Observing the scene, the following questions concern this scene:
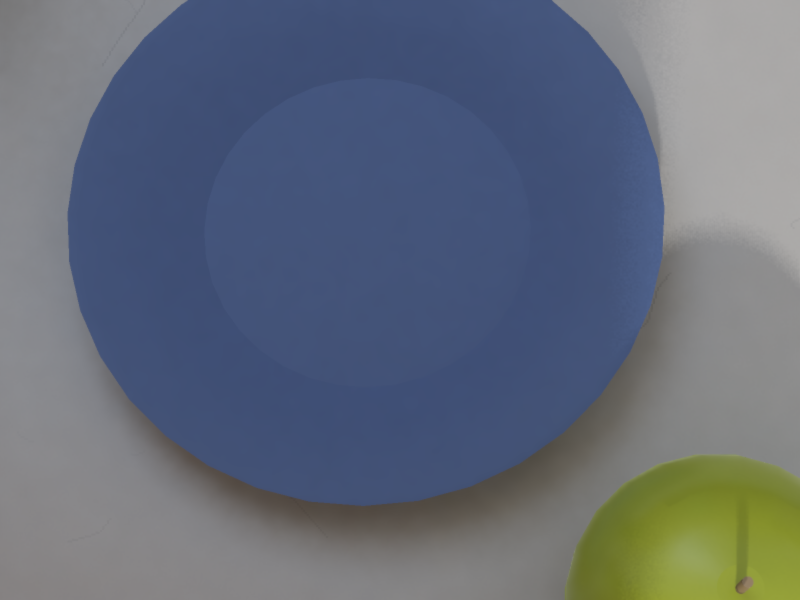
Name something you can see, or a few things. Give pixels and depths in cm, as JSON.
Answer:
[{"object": "plate", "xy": [365, 237], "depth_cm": 50.5}]

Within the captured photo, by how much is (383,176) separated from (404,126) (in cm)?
1.6

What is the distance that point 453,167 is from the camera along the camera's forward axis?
1.674 feet

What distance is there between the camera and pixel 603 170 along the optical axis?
1.634 feet

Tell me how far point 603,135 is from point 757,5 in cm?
6.8

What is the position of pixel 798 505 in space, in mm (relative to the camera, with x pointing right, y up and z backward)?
(93, -48, -422)

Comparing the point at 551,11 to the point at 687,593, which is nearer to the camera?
the point at 687,593

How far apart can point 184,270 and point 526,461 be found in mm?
107

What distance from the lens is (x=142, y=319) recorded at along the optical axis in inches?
19.25

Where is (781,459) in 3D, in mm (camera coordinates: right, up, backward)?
(103, -43, -488)

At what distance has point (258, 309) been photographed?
1.639 ft

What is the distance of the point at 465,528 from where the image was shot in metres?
0.484

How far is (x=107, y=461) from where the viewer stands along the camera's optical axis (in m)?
0.492

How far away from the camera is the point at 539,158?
19.96 inches

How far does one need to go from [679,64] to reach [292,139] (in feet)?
0.372

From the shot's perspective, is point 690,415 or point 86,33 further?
point 86,33

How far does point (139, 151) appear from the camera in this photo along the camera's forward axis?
503 millimetres

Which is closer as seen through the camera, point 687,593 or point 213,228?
point 687,593
